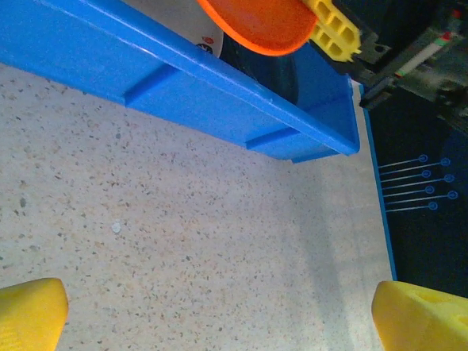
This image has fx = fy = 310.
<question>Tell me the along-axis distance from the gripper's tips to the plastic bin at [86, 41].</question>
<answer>112 mm.</answer>
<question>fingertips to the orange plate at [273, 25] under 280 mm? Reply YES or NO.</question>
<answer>YES.</answer>
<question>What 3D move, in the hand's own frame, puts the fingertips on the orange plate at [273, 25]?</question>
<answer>Right 32 mm, then up 74 mm, then forward 142 mm.</answer>
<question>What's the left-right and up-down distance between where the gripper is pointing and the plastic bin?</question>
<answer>Left 72 mm, then up 66 mm.</answer>
